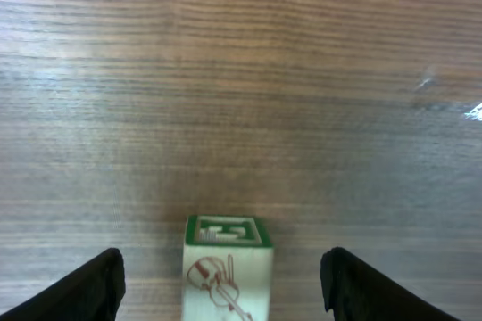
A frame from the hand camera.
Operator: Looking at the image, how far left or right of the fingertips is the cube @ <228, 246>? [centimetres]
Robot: Right by 0.1 cm.
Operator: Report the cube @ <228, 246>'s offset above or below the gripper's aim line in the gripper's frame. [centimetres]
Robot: Up by 0.8 cm.
